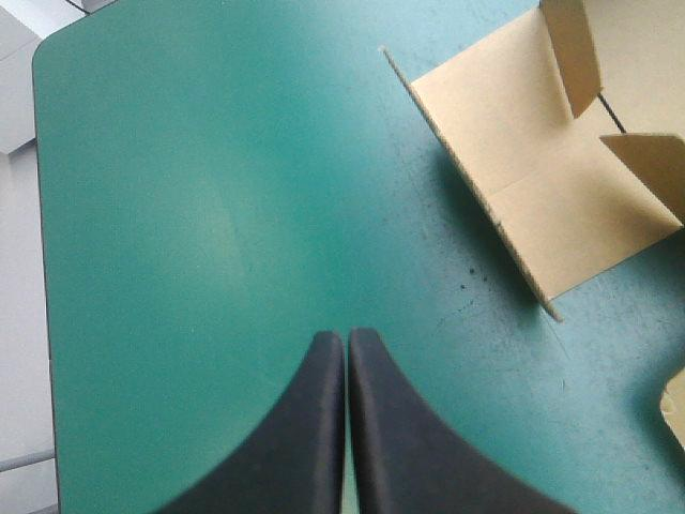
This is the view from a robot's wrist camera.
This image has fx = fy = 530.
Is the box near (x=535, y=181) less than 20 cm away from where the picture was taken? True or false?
false
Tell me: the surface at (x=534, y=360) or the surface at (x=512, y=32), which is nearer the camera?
the surface at (x=534, y=360)
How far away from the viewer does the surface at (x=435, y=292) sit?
38.8 cm
